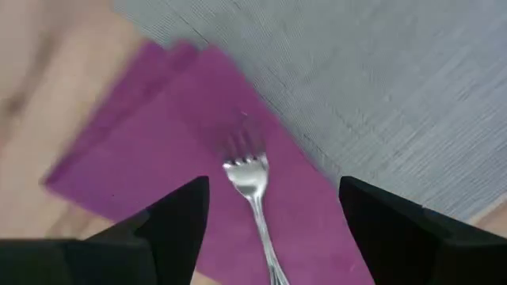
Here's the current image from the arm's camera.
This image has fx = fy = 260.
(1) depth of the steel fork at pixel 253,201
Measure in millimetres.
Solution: 180 millimetres.
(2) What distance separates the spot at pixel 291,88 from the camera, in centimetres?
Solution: 15.8 centimetres.
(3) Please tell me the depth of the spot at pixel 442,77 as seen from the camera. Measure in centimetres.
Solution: 16.7 centimetres.
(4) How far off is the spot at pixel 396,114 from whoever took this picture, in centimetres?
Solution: 17.3 centimetres.
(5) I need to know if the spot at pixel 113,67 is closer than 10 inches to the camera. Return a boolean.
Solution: True
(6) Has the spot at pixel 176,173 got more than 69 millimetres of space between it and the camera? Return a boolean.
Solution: True
